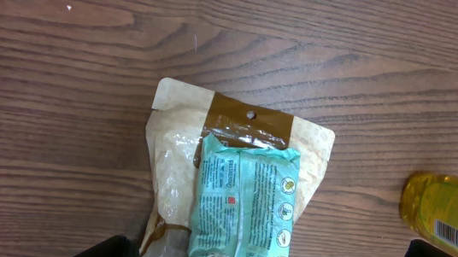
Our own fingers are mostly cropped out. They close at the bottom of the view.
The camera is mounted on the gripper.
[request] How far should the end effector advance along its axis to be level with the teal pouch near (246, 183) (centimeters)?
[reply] 10.0 centimeters
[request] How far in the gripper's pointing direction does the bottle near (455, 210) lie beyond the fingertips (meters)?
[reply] 0.104 meters
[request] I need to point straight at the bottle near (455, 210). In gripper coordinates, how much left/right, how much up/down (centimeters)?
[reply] right by 14.8 centimeters; down by 6.2 centimeters
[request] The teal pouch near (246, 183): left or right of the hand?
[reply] left
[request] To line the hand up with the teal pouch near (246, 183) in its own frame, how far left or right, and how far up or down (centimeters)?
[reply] left by 1.4 centimeters; down by 3.5 centimeters
